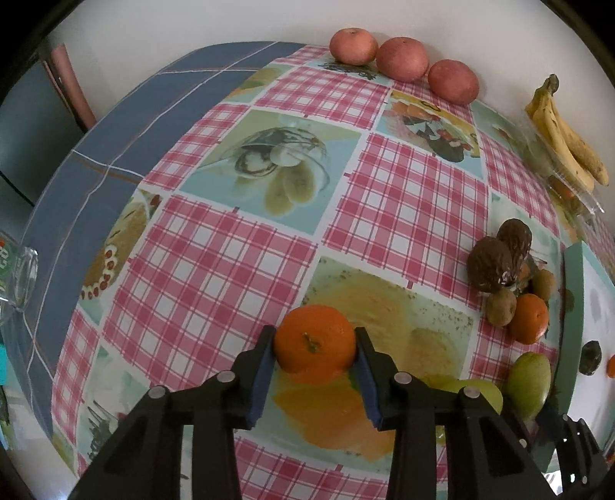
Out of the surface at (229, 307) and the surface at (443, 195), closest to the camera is the surface at (229, 307).
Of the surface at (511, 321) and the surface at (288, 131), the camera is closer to the surface at (511, 321).
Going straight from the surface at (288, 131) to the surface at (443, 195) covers 13.9 centimetres.
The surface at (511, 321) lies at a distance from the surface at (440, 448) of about 9.8 centimetres.
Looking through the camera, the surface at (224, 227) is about 14.5 centimetres away.
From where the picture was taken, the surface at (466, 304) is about 13.2 centimetres away.
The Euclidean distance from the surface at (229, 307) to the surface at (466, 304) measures 15.0 centimetres.
